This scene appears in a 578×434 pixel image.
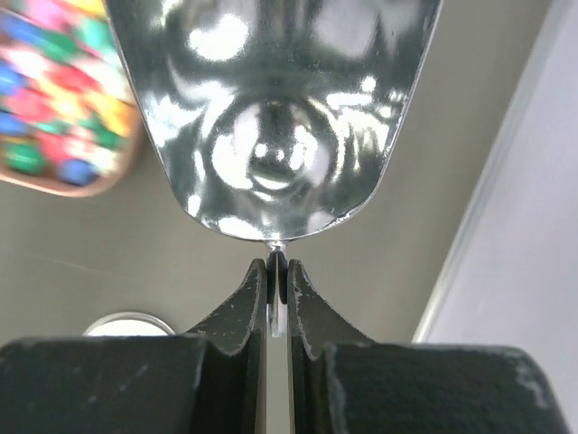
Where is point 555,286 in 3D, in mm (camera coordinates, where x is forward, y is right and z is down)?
(315, 240, 59)

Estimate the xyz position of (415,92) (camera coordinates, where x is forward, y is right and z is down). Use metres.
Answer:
(0.332, 0.120, -0.120)

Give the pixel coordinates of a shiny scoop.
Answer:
(272, 118)

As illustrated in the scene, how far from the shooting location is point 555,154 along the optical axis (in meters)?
0.35

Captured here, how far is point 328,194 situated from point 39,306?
29.9 centimetres

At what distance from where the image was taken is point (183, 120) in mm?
100

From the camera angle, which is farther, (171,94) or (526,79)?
(526,79)

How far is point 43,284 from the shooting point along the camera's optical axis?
0.29m

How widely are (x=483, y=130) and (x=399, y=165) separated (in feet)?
0.32

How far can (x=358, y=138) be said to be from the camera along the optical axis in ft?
0.34

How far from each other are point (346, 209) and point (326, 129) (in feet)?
0.08

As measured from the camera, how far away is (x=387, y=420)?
0.03m

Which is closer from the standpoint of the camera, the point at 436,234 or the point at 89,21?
the point at 89,21

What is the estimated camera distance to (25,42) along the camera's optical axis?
233 mm

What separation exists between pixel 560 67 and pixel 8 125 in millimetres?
509

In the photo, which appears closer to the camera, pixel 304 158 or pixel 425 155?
pixel 304 158

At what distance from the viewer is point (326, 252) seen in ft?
1.12

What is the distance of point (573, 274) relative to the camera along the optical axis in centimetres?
30.4
